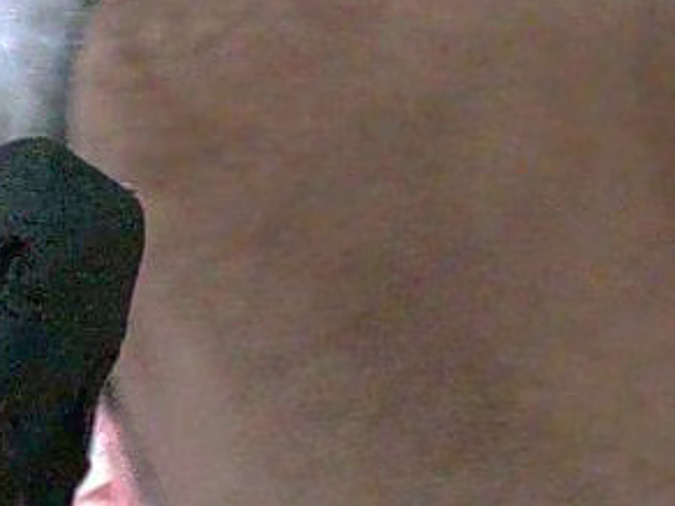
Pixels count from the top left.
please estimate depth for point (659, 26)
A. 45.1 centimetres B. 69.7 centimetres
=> A. 45.1 centimetres
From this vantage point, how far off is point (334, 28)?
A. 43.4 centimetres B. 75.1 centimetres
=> A. 43.4 centimetres
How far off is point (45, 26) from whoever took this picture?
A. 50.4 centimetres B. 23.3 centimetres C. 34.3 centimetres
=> A. 50.4 centimetres
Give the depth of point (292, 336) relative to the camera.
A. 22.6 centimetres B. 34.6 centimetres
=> B. 34.6 centimetres
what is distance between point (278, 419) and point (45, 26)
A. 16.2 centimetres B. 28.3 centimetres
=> B. 28.3 centimetres
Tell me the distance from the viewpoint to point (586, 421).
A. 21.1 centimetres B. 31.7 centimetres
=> B. 31.7 centimetres
